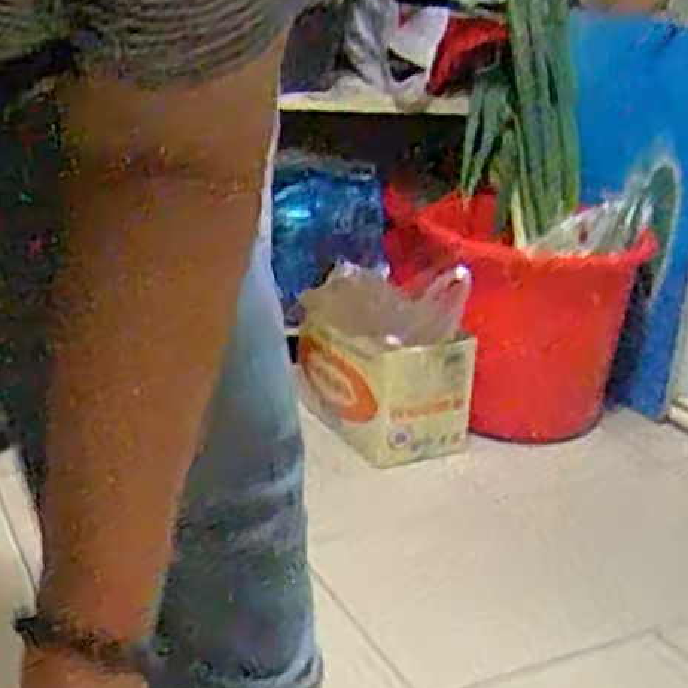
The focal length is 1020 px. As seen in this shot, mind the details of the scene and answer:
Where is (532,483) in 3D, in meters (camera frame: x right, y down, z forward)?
(0.290, 0.214, 1.567)

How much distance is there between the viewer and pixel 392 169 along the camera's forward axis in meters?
1.717

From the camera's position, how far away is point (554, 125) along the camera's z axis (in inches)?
62.72

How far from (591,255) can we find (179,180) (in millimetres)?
1158

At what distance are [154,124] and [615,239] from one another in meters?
1.144

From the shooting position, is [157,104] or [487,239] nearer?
[157,104]

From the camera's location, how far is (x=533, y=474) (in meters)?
1.575

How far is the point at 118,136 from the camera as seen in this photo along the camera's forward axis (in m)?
0.481

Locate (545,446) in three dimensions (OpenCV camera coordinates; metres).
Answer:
(0.313, 0.159, 1.585)

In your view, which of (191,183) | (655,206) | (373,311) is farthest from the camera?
(655,206)

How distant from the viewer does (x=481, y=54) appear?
166.1cm

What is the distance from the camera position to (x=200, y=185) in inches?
18.54

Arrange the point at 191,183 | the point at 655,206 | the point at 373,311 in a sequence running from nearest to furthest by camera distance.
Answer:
the point at 191,183 → the point at 373,311 → the point at 655,206

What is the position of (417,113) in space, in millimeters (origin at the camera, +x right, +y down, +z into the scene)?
(121, -376, 1684)

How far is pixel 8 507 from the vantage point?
123.9 centimetres

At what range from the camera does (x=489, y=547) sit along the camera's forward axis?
152.1 centimetres

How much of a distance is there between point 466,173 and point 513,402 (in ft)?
1.228

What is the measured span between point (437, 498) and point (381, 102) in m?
0.628

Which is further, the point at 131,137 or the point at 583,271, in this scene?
the point at 583,271

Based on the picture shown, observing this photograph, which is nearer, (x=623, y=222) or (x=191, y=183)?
(x=191, y=183)

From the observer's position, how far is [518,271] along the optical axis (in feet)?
5.134

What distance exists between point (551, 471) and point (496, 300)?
27.5cm

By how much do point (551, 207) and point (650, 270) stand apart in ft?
0.570
